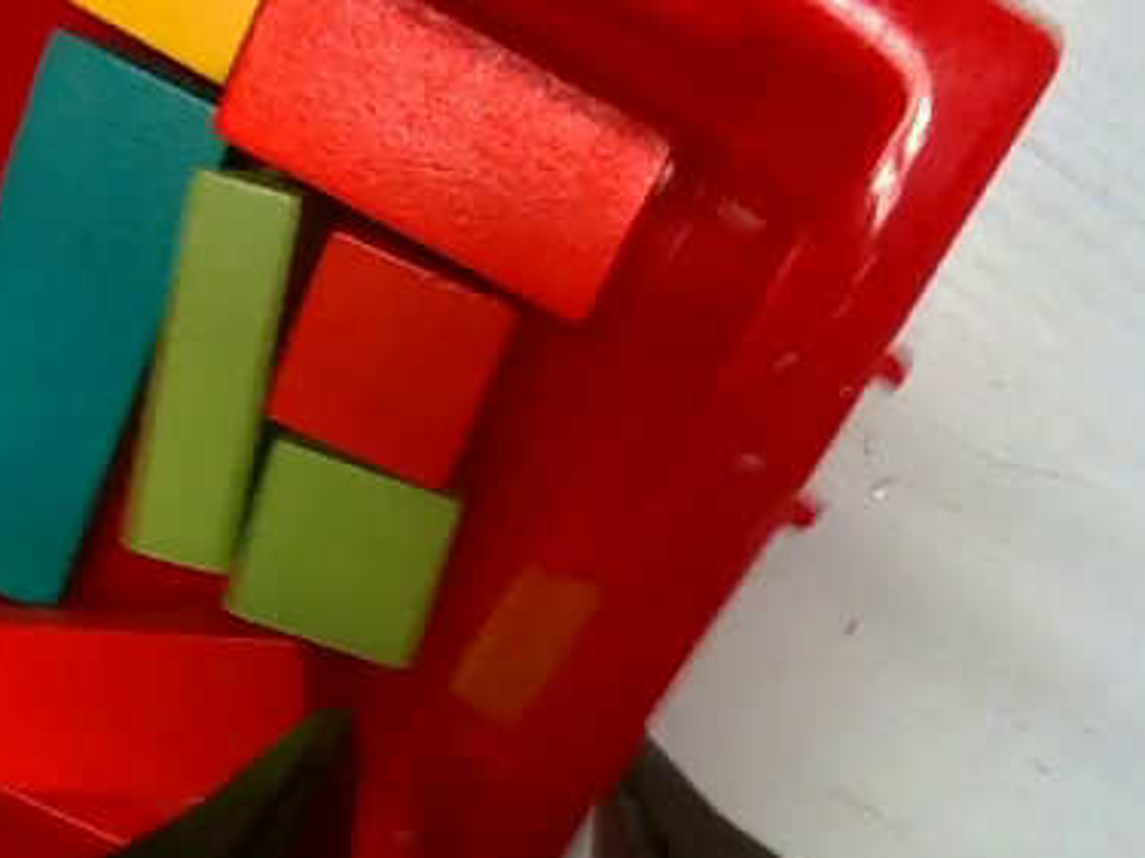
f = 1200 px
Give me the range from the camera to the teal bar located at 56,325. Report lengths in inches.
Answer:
6.0 in
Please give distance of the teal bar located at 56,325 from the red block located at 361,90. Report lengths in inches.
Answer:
2.0 in
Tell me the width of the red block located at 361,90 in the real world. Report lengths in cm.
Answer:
2.4 cm
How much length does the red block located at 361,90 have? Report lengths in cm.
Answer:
4.8 cm
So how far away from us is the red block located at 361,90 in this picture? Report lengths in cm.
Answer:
13.6 cm
